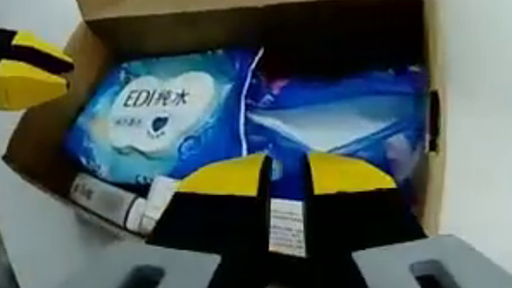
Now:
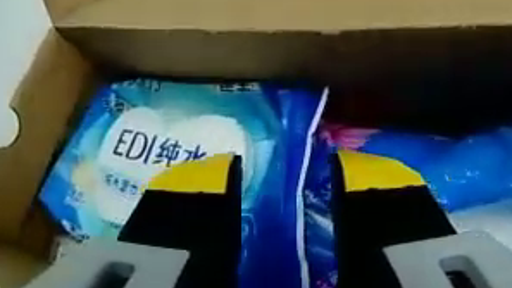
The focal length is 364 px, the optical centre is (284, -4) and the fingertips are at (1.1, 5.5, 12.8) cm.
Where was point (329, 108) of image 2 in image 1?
[264, 58]
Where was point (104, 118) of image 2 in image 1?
[115, 87]
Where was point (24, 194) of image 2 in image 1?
[51, 141]
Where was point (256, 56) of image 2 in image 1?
[221, 30]
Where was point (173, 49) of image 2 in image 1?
[168, 32]
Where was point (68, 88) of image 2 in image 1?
[91, 65]
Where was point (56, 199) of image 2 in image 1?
[76, 143]
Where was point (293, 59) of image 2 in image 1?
[243, 30]
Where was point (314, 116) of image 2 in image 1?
[253, 61]
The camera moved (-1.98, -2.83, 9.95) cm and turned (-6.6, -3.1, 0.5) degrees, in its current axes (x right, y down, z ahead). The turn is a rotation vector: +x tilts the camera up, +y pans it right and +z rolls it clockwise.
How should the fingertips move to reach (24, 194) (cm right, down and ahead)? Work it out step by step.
In image 1: (51, 141)
Lens distortion: too large to triangulate
Depth by eye ≈ 15.7 cm
Right of the camera ≈ -16.0 cm
Down from the camera ≈ 12.3 cm
Offset = (right, down, depth) − fingertips = (-16.0, 12.3, 15.7) − (1.1, 5.5, 12.8) = (-17.1, 6.8, 2.9) cm
Between the fingers? no
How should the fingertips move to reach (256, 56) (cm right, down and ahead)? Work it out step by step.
In image 1: (221, 30)
Lens distortion: small
With the camera's turn undone = (221, 30) rotated by (6.6, 3.1, -0.5) degrees = (241, -12)
Parallax in y = -12 − 56 = -68 px
Pixels from centre = -12 − (-4) = -8 px
Depth = (focal length × move down − pixels from centre × move ahead) / parallax = (364 × (-2.83) − (-8) × 9.95) / (-68) = (-1030.12 − (-79.6)) / (-68) = -950.52 / (-68) = 14.0 cm
Right of the camera = (x − centre x) × depth / focal length = (256 − 284) × 14.0 / 364 = -1.1 cm
Down from the camera = (y − centre y) × depth / focal length = (56 − (-4)) × 14.0 / 364 = 2.3 cm
Offset = (right, down, depth) − fingertips = (-1.1, 2.3, 14.0) − (1.1, 5.5, 12.8) = (-2.2, -3.2, 1.2) cm
Between the fingers? no
